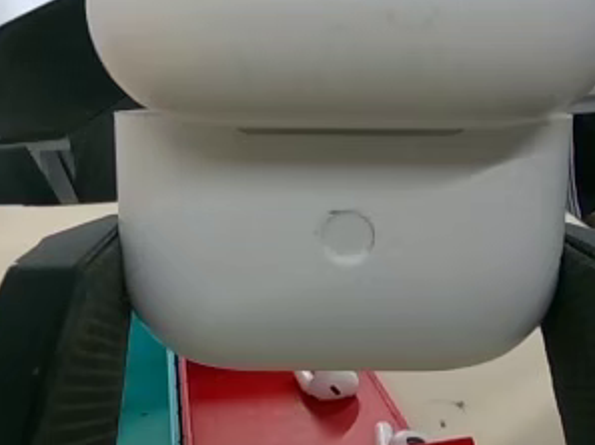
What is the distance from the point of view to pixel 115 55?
76 mm

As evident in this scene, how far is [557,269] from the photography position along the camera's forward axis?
0.292 feet

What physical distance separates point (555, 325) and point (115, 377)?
0.166ft

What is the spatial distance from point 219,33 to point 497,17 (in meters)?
0.025

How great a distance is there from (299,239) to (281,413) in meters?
0.246

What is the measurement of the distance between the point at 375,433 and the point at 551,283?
0.683 ft

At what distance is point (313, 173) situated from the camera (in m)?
0.082

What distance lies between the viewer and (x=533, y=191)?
0.084m

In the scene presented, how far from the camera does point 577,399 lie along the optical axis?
3.39 inches

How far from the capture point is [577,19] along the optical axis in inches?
2.84

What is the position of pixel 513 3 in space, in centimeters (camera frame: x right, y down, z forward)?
(1.9, -2.0, 7.0)

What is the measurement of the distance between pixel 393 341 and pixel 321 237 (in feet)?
0.047

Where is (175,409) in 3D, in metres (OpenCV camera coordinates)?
(-0.039, 0.059, 0.248)

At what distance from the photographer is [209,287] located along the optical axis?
8.6 cm

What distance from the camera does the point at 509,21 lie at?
0.071 metres

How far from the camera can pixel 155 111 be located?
0.080 metres

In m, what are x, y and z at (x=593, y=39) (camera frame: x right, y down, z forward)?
(0.028, -0.017, 0.074)
